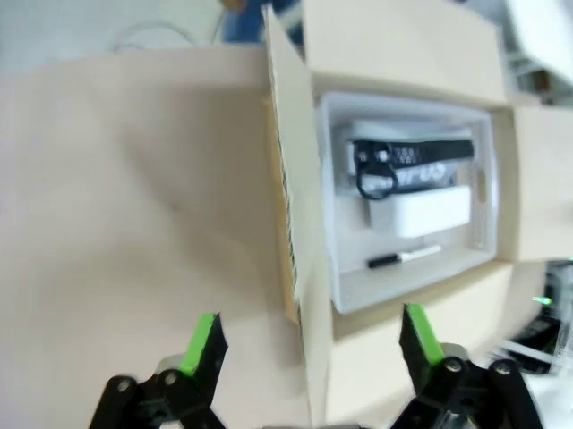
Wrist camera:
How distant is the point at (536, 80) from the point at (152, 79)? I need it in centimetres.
~307.7 cm
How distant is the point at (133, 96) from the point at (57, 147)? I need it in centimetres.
~9.4 cm
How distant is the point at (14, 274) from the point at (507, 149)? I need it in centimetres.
~66.9 cm
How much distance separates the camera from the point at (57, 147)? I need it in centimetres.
Somewhere near 26.2 cm.
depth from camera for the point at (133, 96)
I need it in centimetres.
Maybe 29.0 cm.
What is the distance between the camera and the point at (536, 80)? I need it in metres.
Estimated at 2.034 m.
